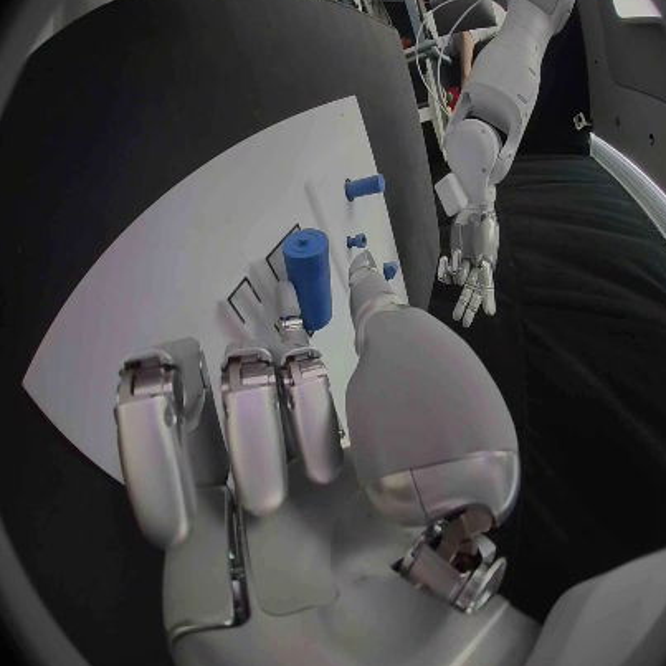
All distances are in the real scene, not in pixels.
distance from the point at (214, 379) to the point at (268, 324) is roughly 6cm
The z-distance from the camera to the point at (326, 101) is 21cm.
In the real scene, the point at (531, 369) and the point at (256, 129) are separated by 90cm, point to point.
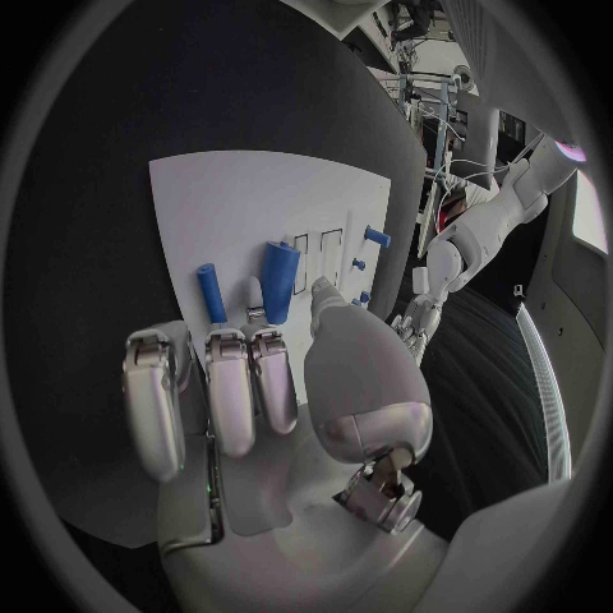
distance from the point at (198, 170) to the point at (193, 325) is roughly 10cm
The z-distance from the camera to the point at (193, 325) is 13cm.
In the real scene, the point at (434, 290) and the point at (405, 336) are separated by 11cm, point to point.
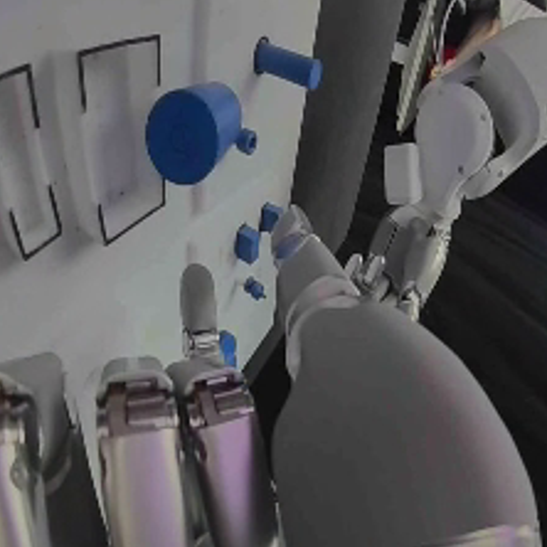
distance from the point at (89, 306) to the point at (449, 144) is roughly 32cm
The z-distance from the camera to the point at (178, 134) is 13cm.
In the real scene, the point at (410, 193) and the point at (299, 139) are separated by 13cm, point to point.
